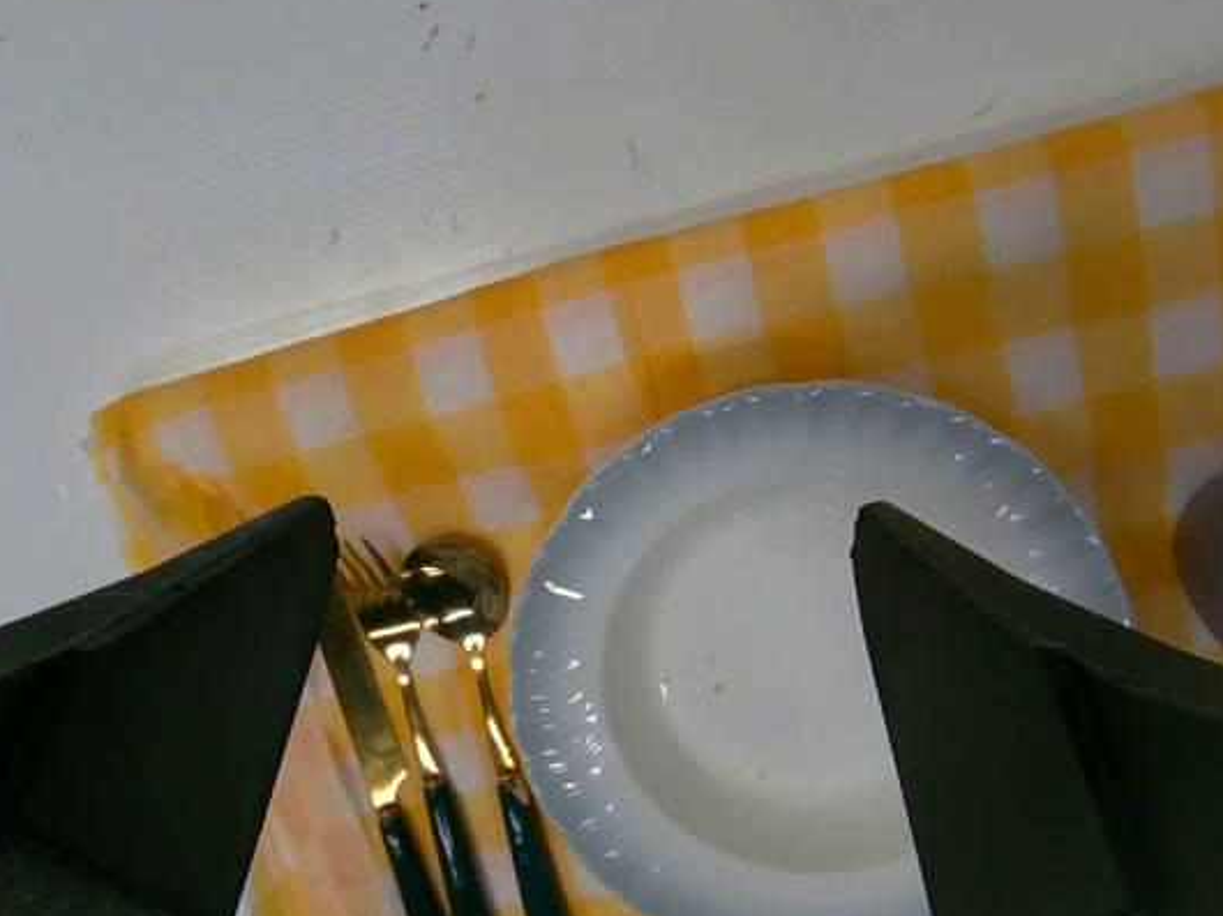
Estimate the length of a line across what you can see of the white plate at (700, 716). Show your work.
Physical span ≈ 20.4 cm
Opposite edges: (644, 912), (938, 402)
Span in the image = √((938 - 644)² + (912 - 402)²) = 589 px
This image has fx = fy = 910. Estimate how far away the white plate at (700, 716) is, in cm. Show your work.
Distance from the camera = focal length · physical span / span in the image = 910 · 20.4 / 589 = 31.5 cm
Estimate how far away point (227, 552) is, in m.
0.117
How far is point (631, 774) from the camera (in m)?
0.322
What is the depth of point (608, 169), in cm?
32.3
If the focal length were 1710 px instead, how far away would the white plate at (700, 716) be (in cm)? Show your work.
Distance from the camera = focal length · physical span / span in the image = 1710 · 20.4 / 589 = 59.2 cm
